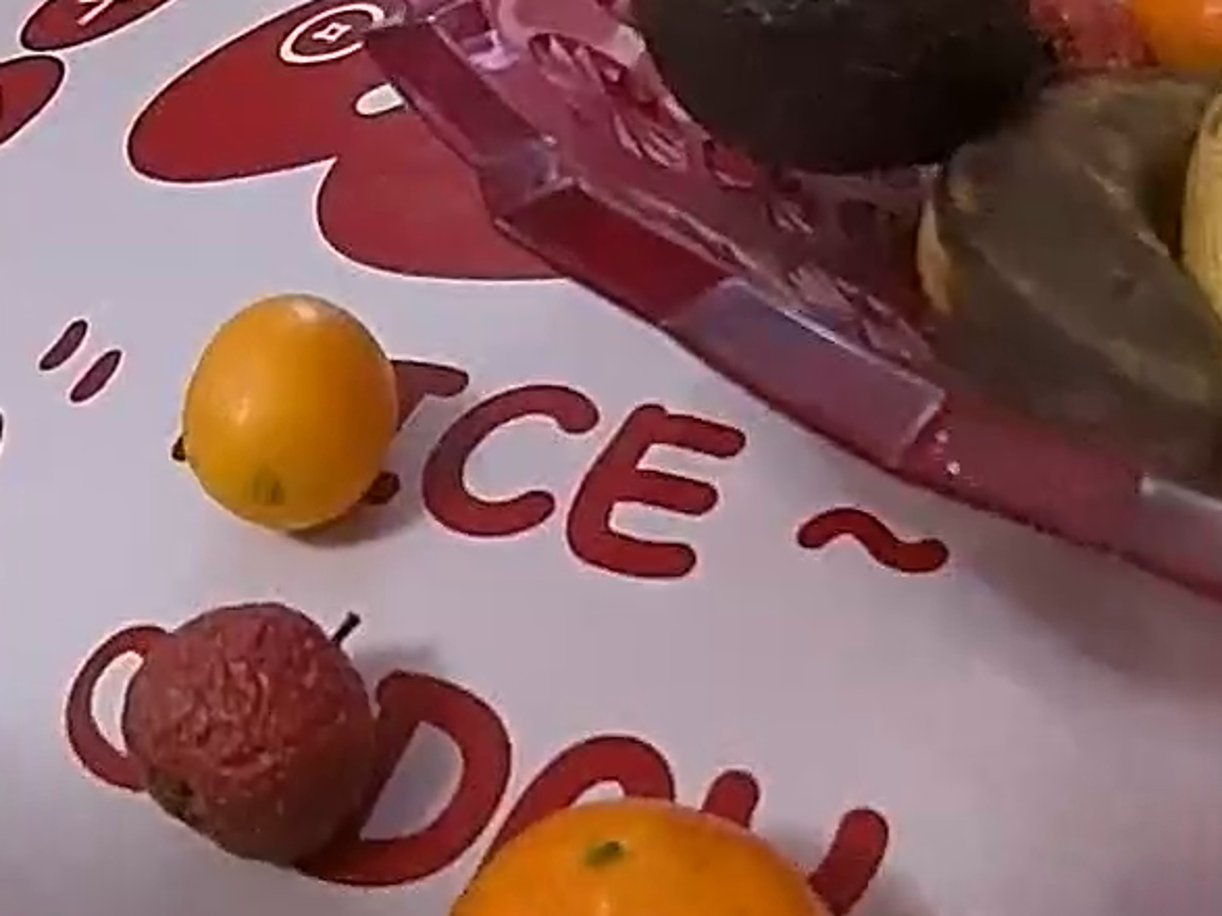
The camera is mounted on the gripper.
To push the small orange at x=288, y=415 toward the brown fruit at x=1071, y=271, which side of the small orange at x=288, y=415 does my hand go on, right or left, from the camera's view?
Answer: left
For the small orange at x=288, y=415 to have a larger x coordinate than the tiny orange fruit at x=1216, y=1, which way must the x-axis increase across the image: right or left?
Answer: left
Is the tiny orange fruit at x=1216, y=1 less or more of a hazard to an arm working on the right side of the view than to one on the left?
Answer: more
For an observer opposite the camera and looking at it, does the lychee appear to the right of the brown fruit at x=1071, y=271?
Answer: yes
